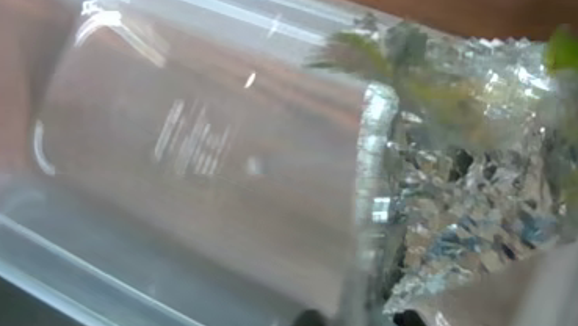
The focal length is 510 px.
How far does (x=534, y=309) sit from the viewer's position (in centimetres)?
21.7

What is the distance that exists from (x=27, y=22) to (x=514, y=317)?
0.331 meters

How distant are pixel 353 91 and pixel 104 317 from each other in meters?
0.183

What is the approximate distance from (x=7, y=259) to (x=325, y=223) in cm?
19.0

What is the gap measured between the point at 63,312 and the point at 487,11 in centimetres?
28.3

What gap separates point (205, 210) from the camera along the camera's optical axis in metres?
0.284

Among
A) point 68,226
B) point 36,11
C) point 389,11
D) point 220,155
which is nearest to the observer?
point 389,11

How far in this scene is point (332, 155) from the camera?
263 millimetres

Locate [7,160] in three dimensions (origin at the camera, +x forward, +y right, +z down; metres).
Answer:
(0.335, -0.169, -0.002)

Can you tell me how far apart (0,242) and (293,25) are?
0.212 m

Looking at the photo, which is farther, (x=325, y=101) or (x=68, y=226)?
(x=68, y=226)

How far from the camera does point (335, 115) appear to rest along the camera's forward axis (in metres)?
0.265

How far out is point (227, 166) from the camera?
28.3 centimetres

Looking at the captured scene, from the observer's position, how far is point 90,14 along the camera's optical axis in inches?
12.91

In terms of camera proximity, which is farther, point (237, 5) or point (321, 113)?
point (237, 5)

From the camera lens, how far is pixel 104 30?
323mm

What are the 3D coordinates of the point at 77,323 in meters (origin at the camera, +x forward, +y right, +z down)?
(0.302, -0.116, 0.089)

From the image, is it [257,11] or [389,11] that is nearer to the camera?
[389,11]

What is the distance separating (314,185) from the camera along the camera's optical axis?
26.5 cm

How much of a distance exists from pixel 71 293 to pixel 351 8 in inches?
8.72

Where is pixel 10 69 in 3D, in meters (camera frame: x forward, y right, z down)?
(0.341, -0.171, -0.058)

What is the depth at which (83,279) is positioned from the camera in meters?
0.302

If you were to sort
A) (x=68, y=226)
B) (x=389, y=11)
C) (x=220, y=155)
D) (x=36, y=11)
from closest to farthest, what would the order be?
(x=389, y=11) < (x=220, y=155) < (x=68, y=226) < (x=36, y=11)
